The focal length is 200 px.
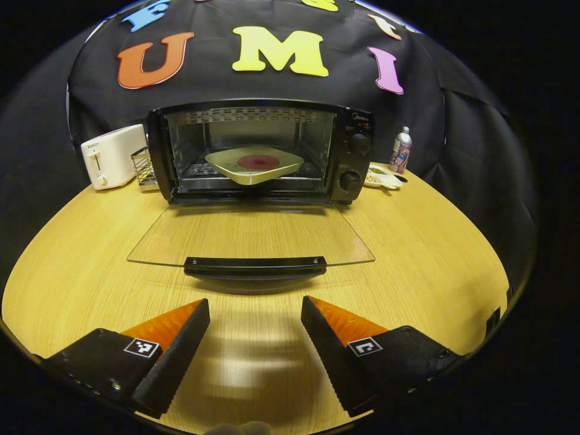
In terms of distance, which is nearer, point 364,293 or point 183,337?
point 183,337

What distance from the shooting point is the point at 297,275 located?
0.171 meters

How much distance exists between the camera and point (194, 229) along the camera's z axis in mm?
252

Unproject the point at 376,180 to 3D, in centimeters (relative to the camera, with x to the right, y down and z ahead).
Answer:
(21.1, -9.9, 42.8)

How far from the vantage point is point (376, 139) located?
26.61 inches

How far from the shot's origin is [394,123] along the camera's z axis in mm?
642

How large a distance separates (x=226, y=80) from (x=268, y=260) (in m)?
0.622

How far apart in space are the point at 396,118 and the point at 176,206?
0.877 meters

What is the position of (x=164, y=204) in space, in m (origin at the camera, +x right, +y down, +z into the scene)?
(-0.224, -0.028, 0.293)

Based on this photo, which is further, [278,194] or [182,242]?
[278,194]

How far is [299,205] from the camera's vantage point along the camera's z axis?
0.328m

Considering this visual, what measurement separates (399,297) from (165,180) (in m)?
0.373

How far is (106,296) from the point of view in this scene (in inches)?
5.02

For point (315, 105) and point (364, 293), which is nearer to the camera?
point (364, 293)

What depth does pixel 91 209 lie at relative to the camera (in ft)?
0.792

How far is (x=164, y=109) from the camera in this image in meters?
0.180

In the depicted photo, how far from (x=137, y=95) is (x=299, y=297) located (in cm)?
76.9

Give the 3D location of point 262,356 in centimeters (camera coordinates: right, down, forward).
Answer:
(-1.7, 13.6, 12.4)

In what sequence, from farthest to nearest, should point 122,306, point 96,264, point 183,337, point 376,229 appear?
point 376,229
point 96,264
point 122,306
point 183,337

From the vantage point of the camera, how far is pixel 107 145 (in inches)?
9.54

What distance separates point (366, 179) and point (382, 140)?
42.8cm

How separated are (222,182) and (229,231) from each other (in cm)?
9.3

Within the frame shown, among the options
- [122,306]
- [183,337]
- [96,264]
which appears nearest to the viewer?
[183,337]
